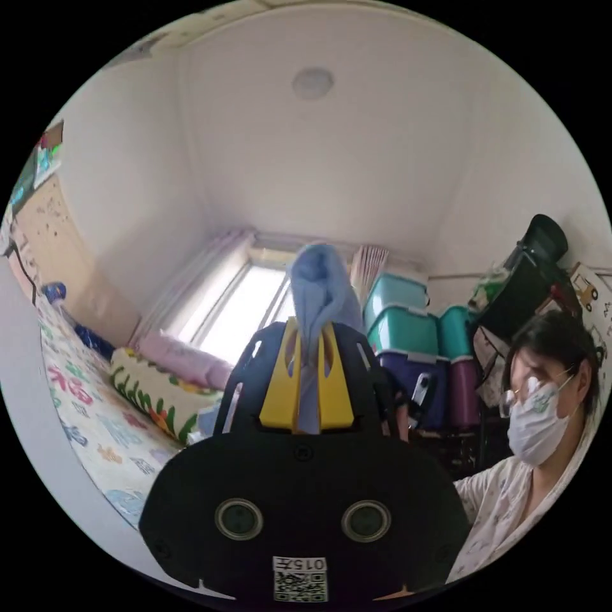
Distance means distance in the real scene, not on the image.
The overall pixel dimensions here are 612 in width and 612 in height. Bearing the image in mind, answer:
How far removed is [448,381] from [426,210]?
1830mm

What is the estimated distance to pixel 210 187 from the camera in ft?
6.40

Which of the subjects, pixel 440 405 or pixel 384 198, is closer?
pixel 440 405

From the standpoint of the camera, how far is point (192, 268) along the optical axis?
6.149ft

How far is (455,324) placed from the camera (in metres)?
0.82

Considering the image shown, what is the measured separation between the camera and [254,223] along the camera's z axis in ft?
7.74

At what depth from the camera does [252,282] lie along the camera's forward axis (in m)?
2.32

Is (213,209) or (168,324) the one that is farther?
(213,209)

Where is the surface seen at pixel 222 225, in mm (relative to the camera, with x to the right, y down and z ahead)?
(-1392, -1392, 2481)

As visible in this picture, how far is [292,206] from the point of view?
6.674 feet

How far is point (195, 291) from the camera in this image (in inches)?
65.34

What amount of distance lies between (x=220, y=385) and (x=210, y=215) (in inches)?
102.23

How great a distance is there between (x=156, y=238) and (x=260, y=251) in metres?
1.40

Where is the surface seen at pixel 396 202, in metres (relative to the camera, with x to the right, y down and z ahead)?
(0.968, -1.223, 1.641)

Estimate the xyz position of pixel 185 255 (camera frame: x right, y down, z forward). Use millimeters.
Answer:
(-1724, -786, 2077)

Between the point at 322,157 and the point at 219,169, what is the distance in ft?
4.43

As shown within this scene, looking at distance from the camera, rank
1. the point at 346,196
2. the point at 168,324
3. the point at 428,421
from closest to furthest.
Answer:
1. the point at 428,421
2. the point at 168,324
3. the point at 346,196

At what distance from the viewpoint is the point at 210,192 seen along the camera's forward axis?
2008 millimetres

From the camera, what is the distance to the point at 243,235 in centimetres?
231.5

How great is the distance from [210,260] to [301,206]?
1.31 metres

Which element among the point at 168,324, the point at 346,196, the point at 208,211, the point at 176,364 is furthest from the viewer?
the point at 208,211

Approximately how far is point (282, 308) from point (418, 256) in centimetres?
190.7
